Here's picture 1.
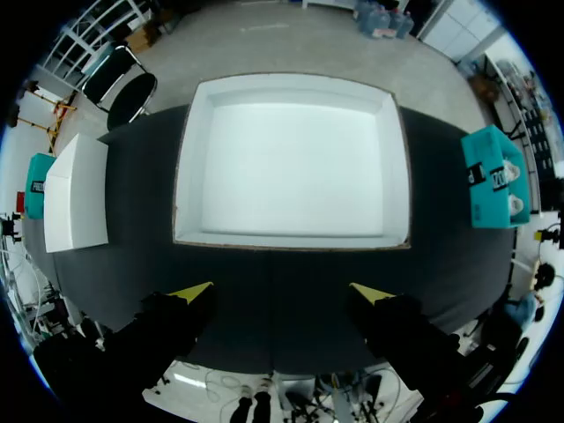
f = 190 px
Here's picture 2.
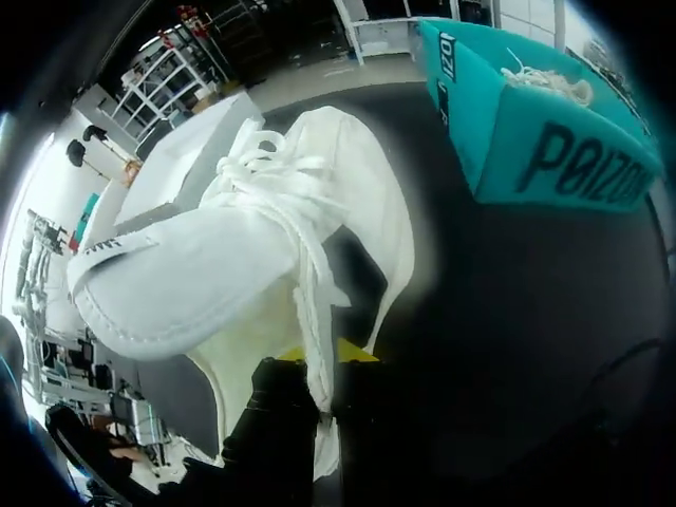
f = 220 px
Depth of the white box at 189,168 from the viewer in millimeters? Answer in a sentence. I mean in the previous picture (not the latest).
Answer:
The white box at 189,168 appears at a camera distance of 282 millimetres.
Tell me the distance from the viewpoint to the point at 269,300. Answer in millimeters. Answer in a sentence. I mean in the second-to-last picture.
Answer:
The camera sees the point at 269,300 at a depth of 349 millimetres.
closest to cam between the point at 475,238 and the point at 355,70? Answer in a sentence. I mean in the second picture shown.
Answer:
Between the point at 355,70 and the point at 475,238, the nearer to the camera turns out to be the point at 475,238.
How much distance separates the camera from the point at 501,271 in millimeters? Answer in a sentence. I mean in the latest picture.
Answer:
The camera is separated from the point at 501,271 by 183 millimetres.
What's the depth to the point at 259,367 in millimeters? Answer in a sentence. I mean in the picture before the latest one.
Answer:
The point at 259,367 has a depth from the camera of 348 millimetres.
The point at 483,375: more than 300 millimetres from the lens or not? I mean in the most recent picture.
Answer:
Nope
